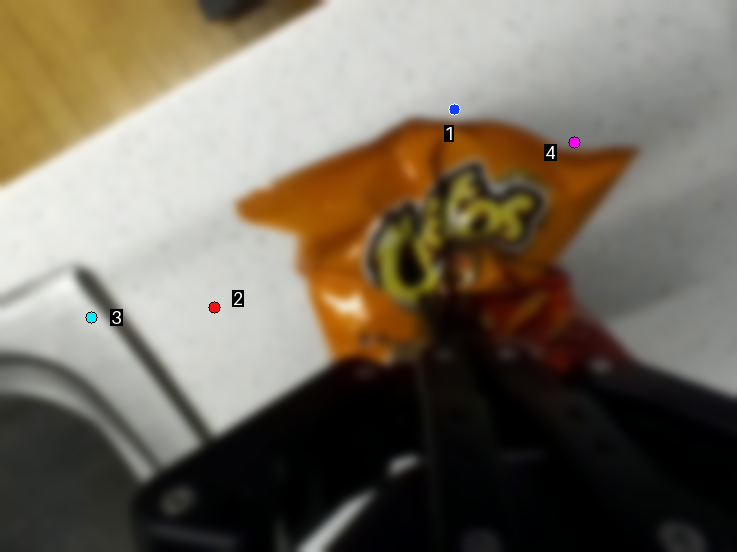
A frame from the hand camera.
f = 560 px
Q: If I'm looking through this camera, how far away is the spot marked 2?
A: 26.0cm
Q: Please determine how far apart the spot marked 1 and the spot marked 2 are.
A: 14.0cm
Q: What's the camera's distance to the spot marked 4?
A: 24.3cm
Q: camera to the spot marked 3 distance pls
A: 25.7cm
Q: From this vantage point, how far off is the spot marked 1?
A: 23.7cm
